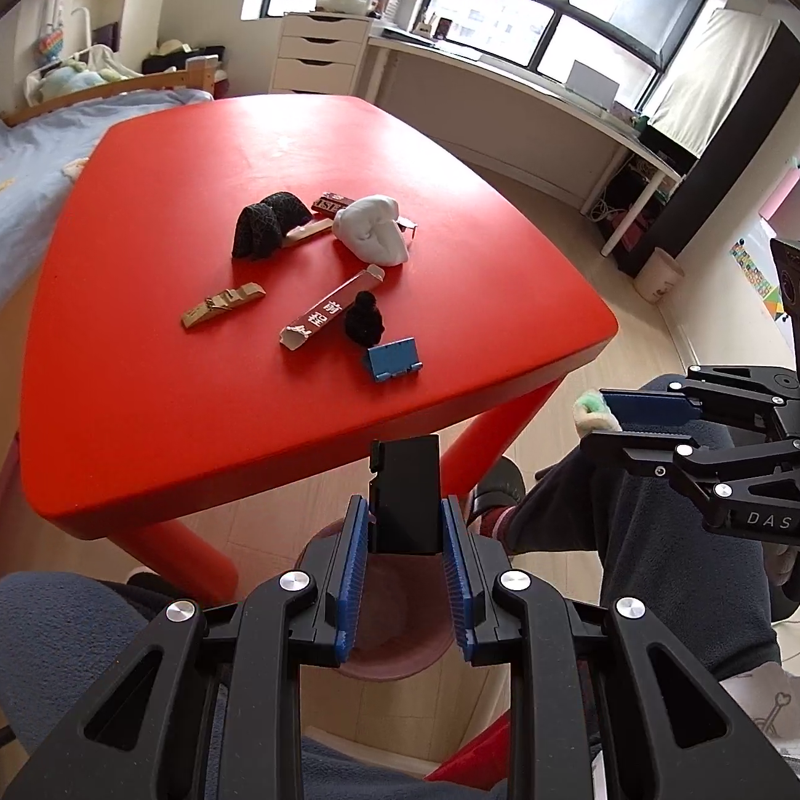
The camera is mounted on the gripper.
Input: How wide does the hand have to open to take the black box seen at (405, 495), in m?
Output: 0.023
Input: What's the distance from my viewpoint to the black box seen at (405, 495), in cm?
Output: 12.4
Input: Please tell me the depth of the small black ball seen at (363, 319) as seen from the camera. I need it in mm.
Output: 218
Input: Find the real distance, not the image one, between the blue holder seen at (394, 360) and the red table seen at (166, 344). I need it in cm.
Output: 14.3
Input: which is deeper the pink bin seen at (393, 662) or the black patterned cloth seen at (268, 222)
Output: pink bin
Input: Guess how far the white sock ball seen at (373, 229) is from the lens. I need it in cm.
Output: 26.1
